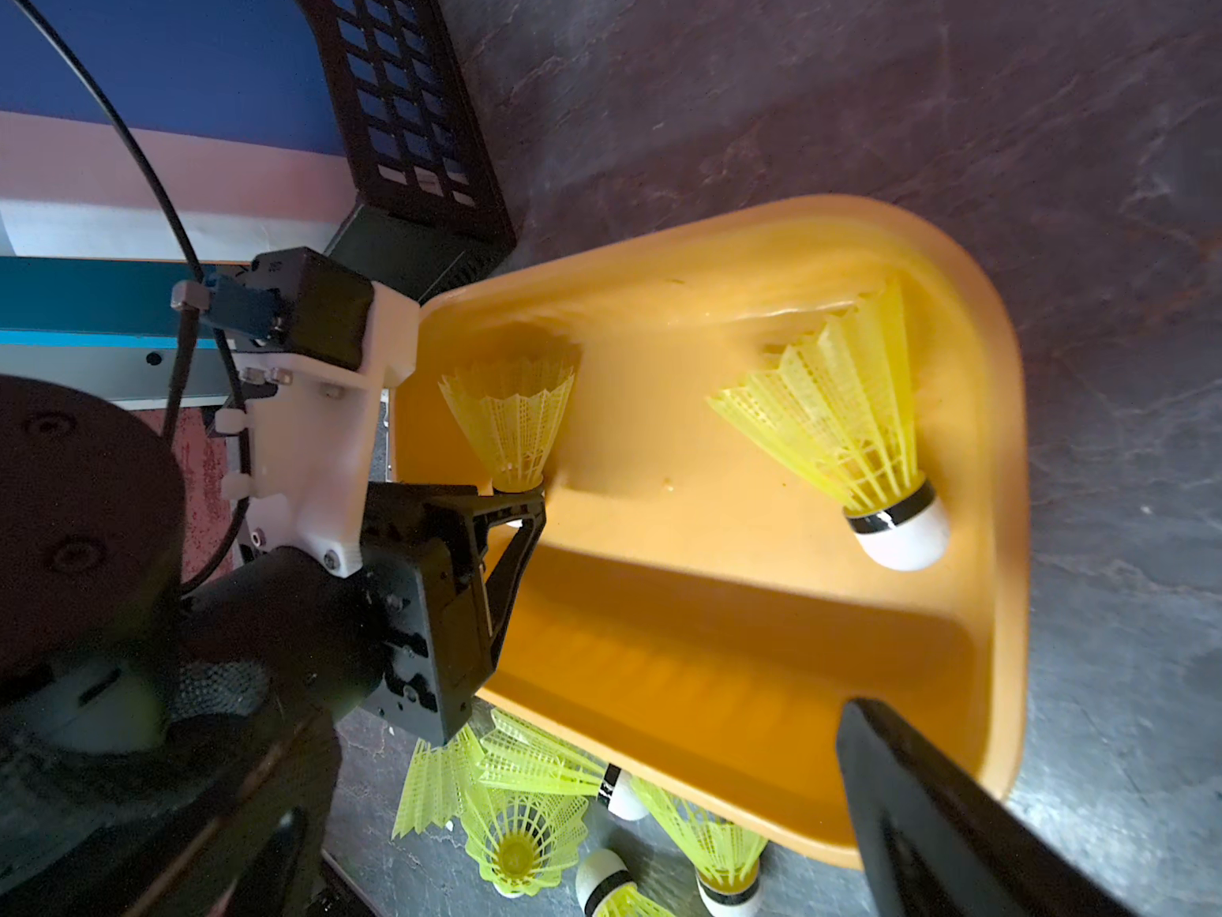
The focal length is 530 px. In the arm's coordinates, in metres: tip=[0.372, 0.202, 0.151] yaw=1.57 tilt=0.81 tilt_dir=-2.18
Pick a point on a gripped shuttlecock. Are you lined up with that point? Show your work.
Gripped shuttlecock: at (829, 415)
Spot straight below the gripper: (826, 572)
Gap right in the picture: about 0.014 m
Gap up in the picture: about 0.054 m
Picture right, in the arm's axes = (cos(yaw), sin(yaw)) = (cos(1.57), sin(1.57)) = (0.001, 1.000)
Picture up, in the arm's axes = (-sin(yaw), cos(yaw)) = (-1.000, 0.001)
Move = gap right * picture right + gap up * picture up = 0.014 * (0.001, 1.000) + 0.054 * (-1.000, 0.001) = (-0.054, 0.014) m
Goal = tip + move = (0.372, 0.202) + (-0.054, 0.014) = (0.318, 0.216) m
Distance to move = sqrt((-0.054)^2 + 0.014^2) = 0.056 m
Lined up (within 0.02 m)? 0.056 >= 0.02, so no
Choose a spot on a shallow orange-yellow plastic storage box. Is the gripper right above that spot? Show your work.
Shallow orange-yellow plastic storage box: at (708, 615)
Spot straight below the gripper: (826, 572)
Gap right in the picture: about -0.048 m
Gap up in the picture: about -0.026 m
Picture right, in the arm's axes = (cos(yaw), sin(yaw)) = (cos(1.57), sin(1.57)) = (0.001, 1.000)
Picture up, in the arm's axes = (-sin(yaw), cos(yaw)) = (-1.000, 0.001)
Move = gap right * picture right + gap up * picture up = -0.048 * (0.001, 1.000) + (-0.026) * (-1.000, 0.001) = (0.026, -0.048) m
Goal = tip + move = (0.372, 0.202) + (0.026, -0.048) = (0.398, 0.154) m
Distance to move = sqrt(0.026^2 + (-0.048)^2) = 0.055 m
Lined up (within 0.02 m)? 0.055 >= 0.02, so no
